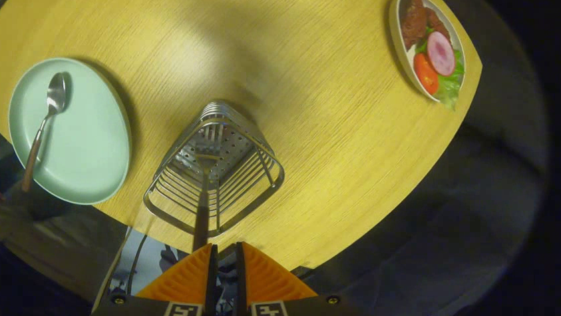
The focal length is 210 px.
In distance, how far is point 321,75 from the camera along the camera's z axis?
22.2 centimetres

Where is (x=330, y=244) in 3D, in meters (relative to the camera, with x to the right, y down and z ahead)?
(0.098, 0.175, 0.352)

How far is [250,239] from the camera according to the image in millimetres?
299

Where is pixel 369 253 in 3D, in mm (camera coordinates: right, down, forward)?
(210, 236, 400)

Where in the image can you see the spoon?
(46, 120)

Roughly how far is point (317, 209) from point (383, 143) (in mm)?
148

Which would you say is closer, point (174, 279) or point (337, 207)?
point (174, 279)

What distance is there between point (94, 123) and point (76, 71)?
78 millimetres

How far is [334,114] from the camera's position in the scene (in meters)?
0.25

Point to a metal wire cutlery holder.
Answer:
(225, 195)

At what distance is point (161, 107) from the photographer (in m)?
0.19

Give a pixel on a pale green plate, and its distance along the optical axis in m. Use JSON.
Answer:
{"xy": [92, 152], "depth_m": 0.181}

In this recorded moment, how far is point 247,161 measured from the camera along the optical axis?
24.1cm

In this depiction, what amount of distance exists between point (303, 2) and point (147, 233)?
40.3 cm

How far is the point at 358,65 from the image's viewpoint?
8.91 inches

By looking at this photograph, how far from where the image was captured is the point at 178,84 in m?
0.19

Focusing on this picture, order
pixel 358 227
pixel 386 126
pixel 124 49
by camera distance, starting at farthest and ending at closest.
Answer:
pixel 358 227, pixel 386 126, pixel 124 49

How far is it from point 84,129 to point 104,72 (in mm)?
82

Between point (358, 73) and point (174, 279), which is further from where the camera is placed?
point (358, 73)

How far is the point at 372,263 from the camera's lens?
1.381 feet
